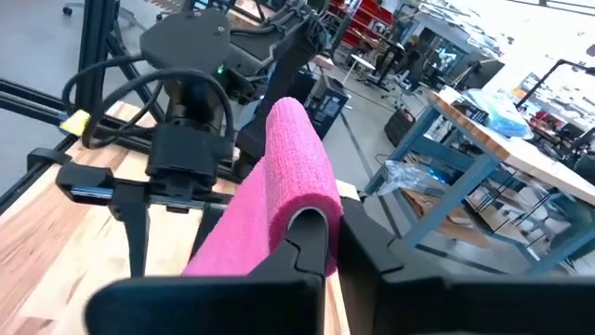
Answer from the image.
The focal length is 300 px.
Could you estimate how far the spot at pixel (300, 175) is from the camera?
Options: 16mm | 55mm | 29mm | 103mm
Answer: 103mm
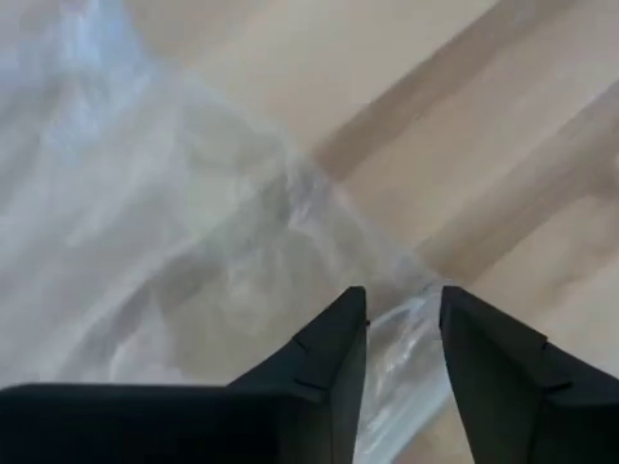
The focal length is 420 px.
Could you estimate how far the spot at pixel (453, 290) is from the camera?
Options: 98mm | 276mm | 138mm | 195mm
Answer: 98mm
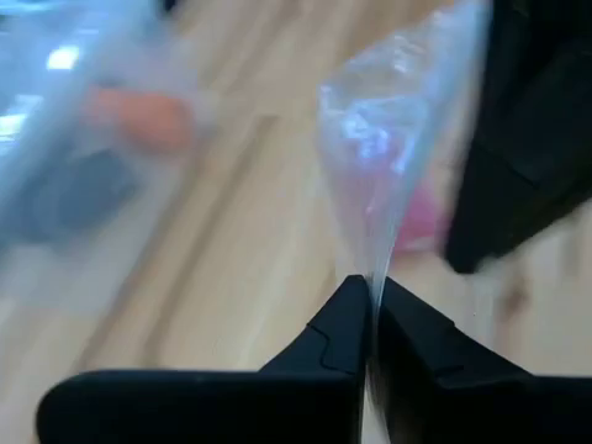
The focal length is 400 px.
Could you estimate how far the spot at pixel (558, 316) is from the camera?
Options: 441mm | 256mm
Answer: 256mm
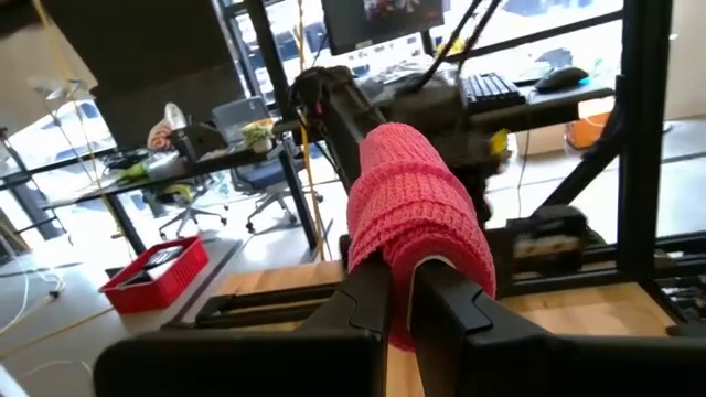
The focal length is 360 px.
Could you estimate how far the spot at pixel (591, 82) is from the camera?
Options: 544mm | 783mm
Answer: 783mm
